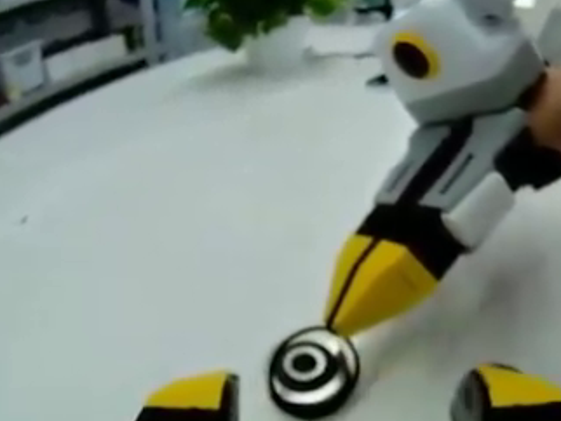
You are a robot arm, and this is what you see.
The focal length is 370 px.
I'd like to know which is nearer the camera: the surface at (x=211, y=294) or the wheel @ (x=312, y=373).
the wheel @ (x=312, y=373)
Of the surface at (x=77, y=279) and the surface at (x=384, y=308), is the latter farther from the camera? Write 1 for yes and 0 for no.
0
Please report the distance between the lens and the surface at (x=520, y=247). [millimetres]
231 millimetres
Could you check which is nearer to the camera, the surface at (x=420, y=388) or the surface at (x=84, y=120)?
the surface at (x=420, y=388)
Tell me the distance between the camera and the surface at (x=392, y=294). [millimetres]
146 millimetres
